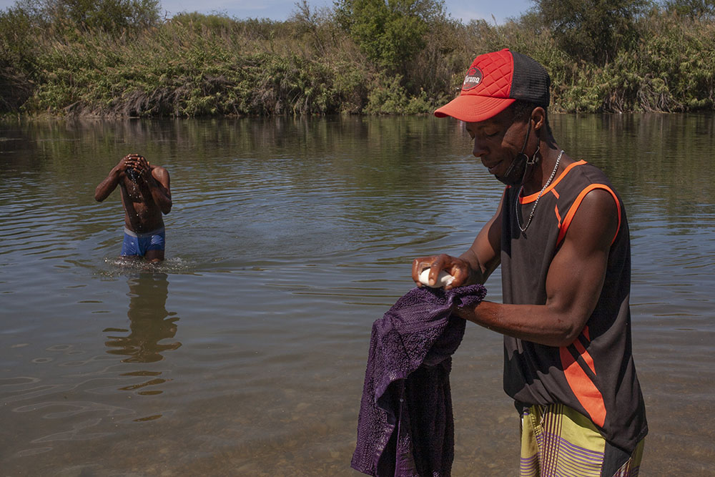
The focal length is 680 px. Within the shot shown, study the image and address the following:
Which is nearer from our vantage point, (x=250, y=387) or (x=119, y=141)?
(x=250, y=387)

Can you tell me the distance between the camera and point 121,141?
24.6m

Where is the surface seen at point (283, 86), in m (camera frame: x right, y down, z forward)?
(-4.49, -9.20, 41.31)

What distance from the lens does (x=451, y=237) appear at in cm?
933

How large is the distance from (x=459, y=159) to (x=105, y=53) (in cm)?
3108

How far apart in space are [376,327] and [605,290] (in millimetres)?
717

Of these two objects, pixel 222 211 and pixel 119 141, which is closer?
pixel 222 211

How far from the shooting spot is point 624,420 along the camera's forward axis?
2.05 meters

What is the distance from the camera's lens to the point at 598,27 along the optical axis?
122 feet

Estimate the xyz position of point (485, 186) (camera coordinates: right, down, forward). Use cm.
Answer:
(260, -106, 1380)

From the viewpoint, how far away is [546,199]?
2082 millimetres

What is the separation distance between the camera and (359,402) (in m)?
4.36

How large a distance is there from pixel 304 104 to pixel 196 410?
126ft

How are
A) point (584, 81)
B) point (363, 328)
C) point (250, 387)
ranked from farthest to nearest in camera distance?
point (584, 81)
point (363, 328)
point (250, 387)

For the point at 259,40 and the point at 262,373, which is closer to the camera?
the point at 262,373

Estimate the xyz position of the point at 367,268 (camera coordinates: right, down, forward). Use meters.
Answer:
(0.11, 0.35, 7.85)

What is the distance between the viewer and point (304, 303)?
21.1 feet

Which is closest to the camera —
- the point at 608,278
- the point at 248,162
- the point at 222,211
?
the point at 608,278

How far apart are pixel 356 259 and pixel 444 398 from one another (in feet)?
19.6

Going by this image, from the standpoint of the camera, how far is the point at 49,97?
133 ft

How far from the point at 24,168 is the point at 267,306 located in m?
13.5

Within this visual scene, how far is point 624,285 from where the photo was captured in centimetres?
208

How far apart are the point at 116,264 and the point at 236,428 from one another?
4577 millimetres
